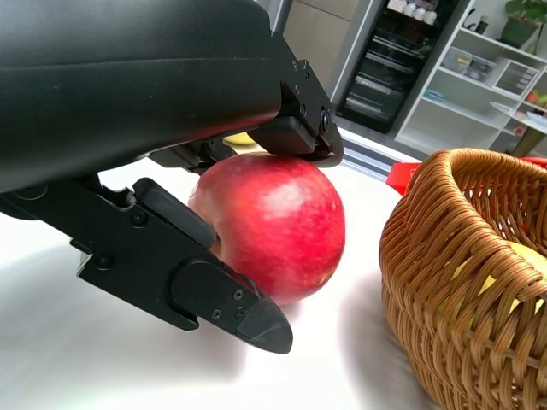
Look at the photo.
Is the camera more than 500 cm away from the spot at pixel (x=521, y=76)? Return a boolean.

False

